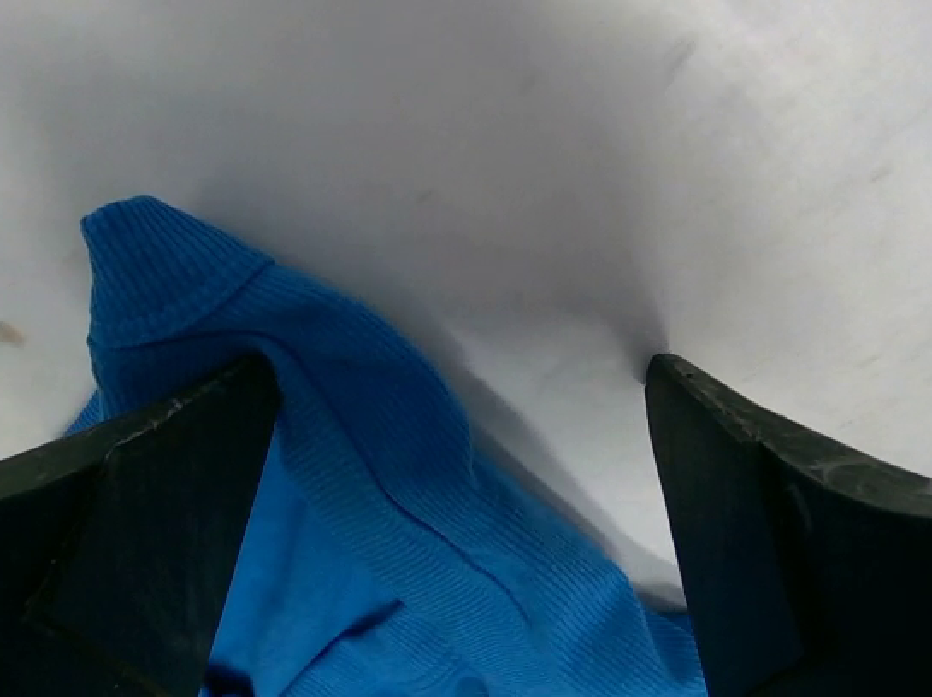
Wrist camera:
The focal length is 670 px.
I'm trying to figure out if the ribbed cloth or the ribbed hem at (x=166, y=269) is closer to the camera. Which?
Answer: The ribbed hem.
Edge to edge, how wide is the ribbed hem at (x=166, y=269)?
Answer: 2.2 centimeters.
